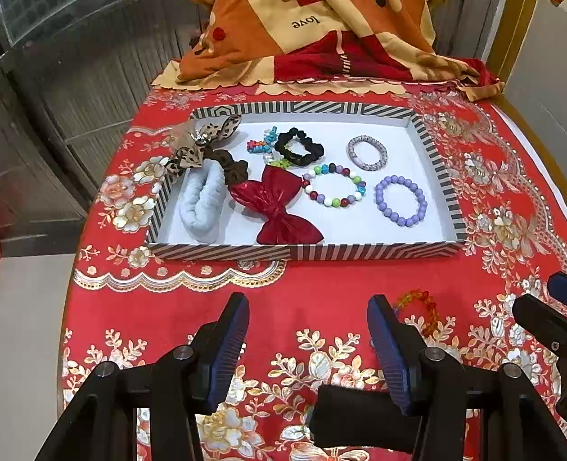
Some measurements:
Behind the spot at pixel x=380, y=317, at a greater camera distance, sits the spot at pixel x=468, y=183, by 22.3 centimeters.
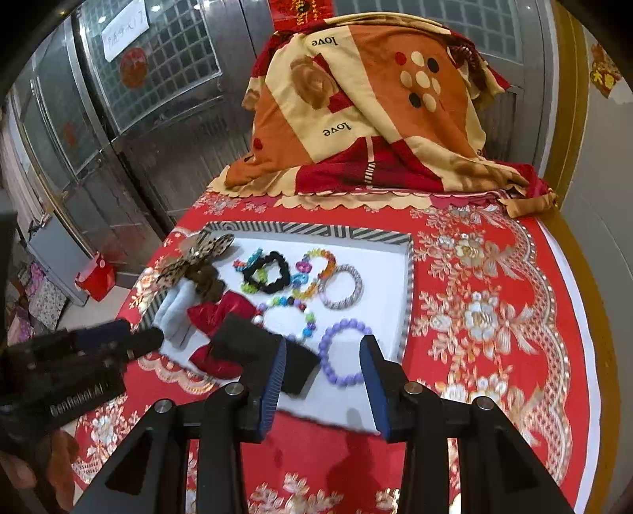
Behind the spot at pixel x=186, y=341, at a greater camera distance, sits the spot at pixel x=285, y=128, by 16.7 centimeters.
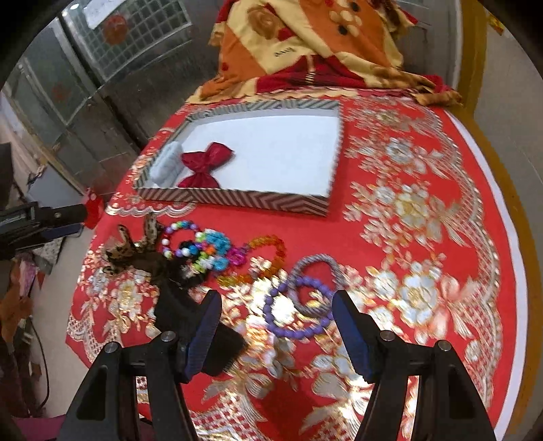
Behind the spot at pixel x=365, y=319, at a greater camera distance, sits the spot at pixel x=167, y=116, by 78.1 centimeters.
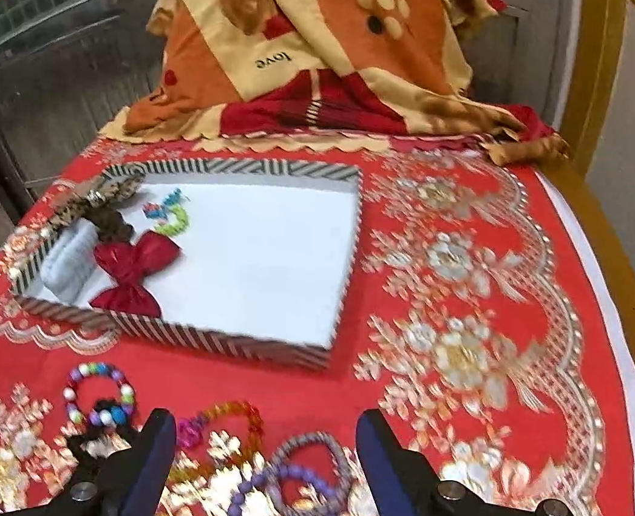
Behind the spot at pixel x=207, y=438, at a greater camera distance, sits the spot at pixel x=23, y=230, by 17.1 centimeters.
